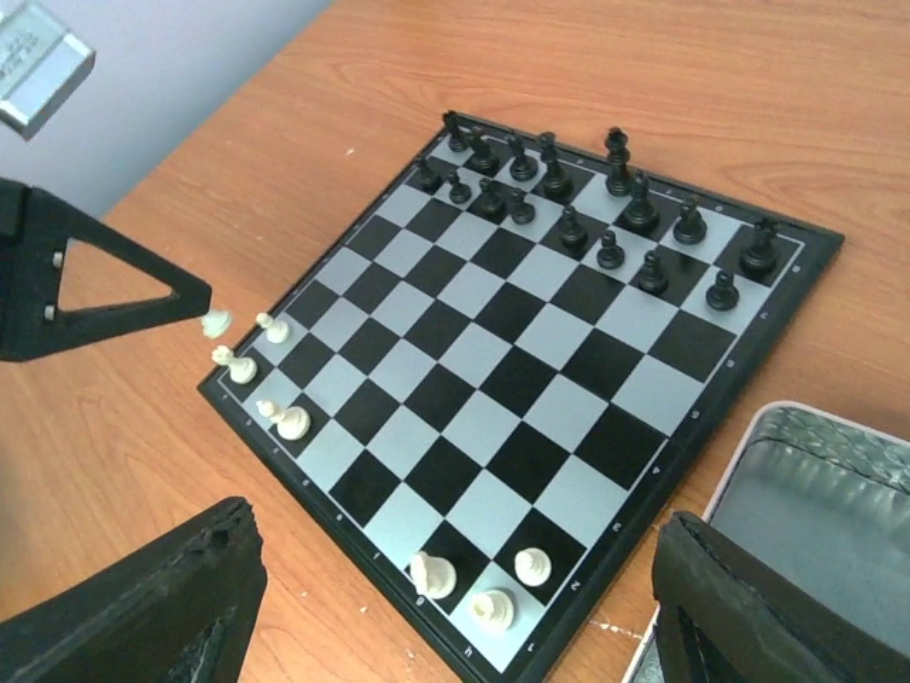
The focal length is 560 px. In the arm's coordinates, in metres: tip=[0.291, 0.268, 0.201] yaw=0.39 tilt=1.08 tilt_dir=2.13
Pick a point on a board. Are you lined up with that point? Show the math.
Board: at (506, 399)
Spot straight below the gripper: (595, 630)
Gap right in the picture: about -0.031 m
Gap up in the picture: about 0.110 m
Picture right, in the arm's axes = (cos(yaw), sin(yaw)) = (cos(0.39), sin(0.39)) = (0.925, 0.380)
Picture up, in the arm's axes = (-sin(yaw), cos(yaw)) = (-0.380, 0.925)
Move = gap right * picture right + gap up * picture up = -0.031 * (0.925, 0.380) + 0.110 * (-0.380, 0.925) = (-0.070, 0.090) m
Target = tip + move = (0.291, 0.268) + (-0.070, 0.090) = (0.221, 0.358) m
Length of the move = sqrt((-0.070)^2 + 0.090^2) = 0.114 m
Lined up (within 0.02 m)? 0.114 >= 0.02, so no
